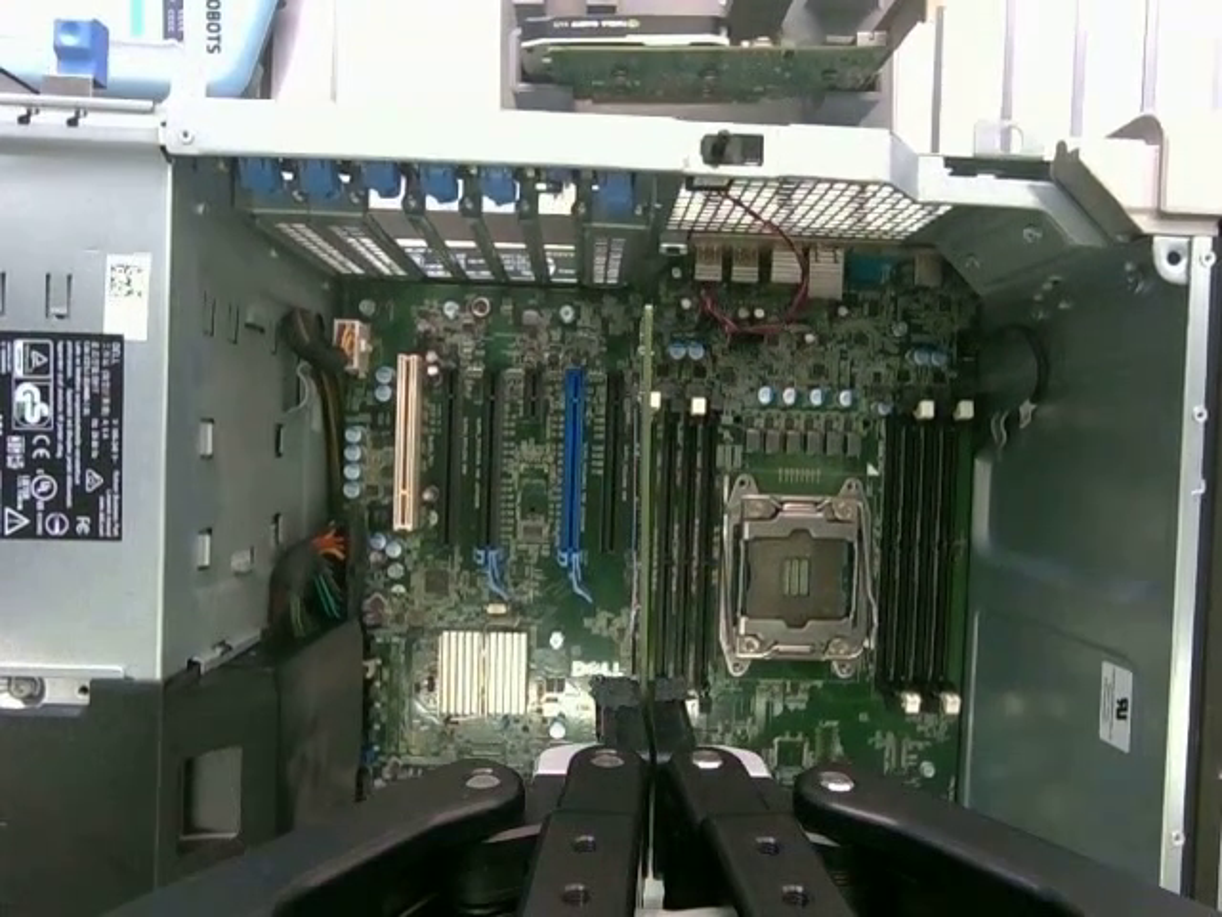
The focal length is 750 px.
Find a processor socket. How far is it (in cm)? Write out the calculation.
Pixel: (795, 553)
Edges: (798, 495), (798, 660)
Size in pixels = 660 - 495 = 165 px
True size: about 8.4 cm
Depth = focal length * true size / size in pixels = 750 * 8.4 / 165 = 38.2 cm
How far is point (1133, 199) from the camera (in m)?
0.238
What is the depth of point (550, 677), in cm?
38.1
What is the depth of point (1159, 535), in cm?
25.2
